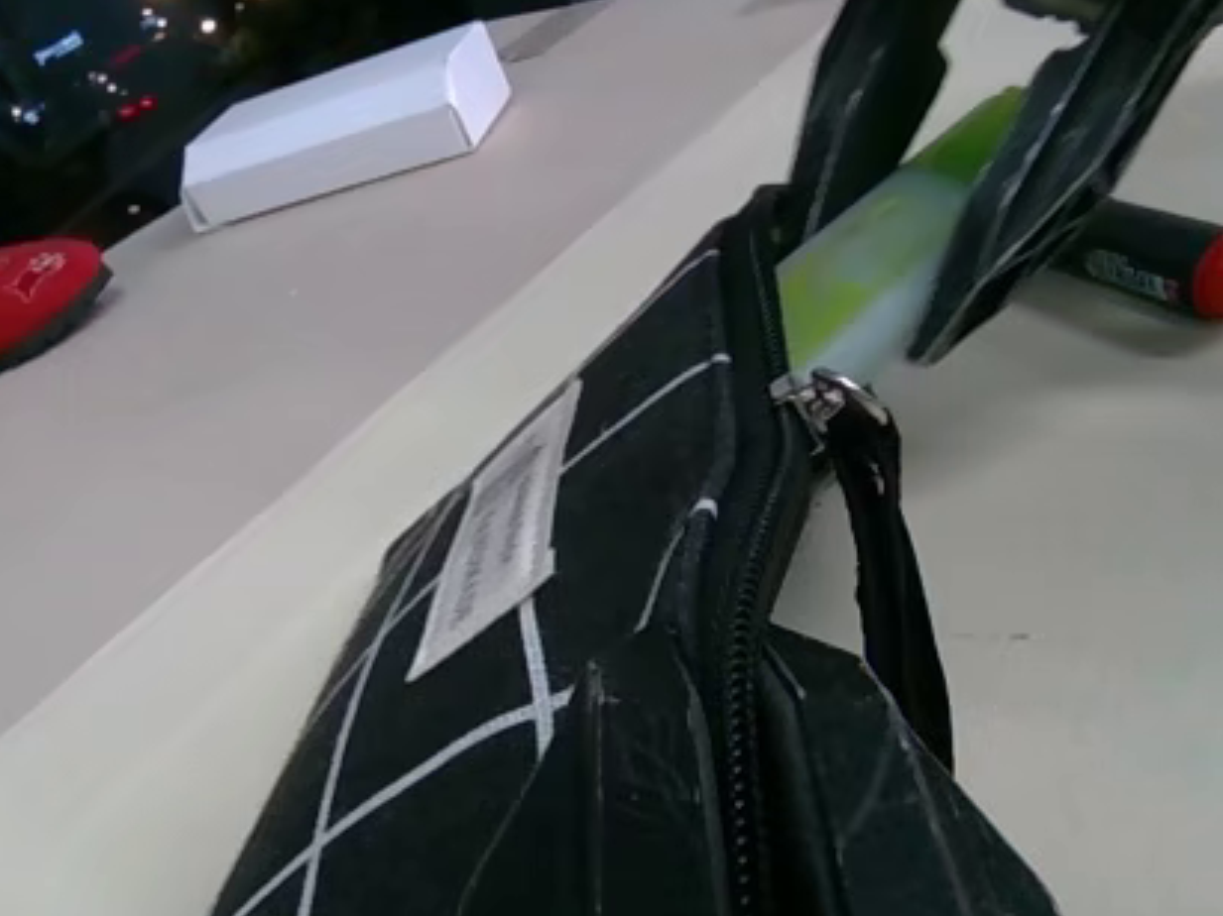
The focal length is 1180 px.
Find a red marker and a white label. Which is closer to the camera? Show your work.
Red marker: at (1200, 269), depth ≈ 23.8 cm
White label: at (501, 557), depth ≈ 16.8 cm
Comparison: 16.8 < 23.8
Closer: white label
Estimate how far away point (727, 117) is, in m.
0.480
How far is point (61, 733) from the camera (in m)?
0.276
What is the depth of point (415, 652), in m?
0.167
